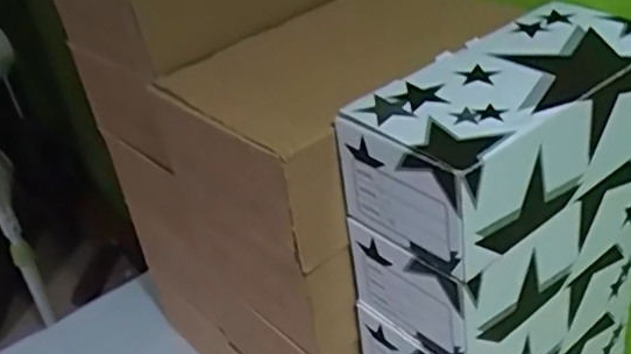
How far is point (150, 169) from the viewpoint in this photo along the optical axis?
85.5cm

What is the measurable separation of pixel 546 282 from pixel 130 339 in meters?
0.689

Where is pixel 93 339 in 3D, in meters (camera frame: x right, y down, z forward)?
(-0.328, 0.240, 1.050)

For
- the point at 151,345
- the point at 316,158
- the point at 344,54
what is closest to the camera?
the point at 316,158

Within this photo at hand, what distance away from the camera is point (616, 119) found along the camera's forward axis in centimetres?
53.5

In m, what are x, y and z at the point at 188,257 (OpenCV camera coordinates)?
(-0.170, 0.108, 0.938)

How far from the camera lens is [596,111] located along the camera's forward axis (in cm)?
50.7

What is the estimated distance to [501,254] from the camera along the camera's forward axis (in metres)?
0.502

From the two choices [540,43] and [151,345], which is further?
[151,345]

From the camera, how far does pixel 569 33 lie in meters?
0.576

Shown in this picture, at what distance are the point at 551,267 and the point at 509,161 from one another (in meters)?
0.148

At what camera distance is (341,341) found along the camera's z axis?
63.9 cm

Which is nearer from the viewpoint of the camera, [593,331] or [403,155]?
[403,155]

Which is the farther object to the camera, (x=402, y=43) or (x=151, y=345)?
(x=151, y=345)

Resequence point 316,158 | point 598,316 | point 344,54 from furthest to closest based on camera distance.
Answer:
point 344,54 → point 598,316 → point 316,158

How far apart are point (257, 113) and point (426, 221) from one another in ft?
1.163

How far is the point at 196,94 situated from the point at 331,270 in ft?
0.754

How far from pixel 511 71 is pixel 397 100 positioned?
0.099 metres

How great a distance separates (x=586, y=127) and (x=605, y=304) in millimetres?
255

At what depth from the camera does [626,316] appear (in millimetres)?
730

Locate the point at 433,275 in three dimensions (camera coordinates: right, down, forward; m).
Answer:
(0.086, 0.071, 0.507)

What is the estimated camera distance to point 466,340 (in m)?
0.518

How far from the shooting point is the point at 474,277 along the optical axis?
48.8 centimetres
